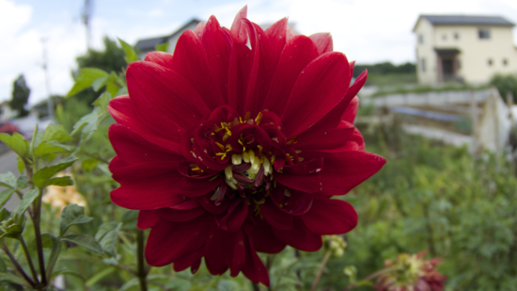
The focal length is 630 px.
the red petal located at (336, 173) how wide Around 20 mm, I'd say.
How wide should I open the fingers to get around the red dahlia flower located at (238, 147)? Around 129 mm across.
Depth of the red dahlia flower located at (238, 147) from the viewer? 296 mm from the camera.
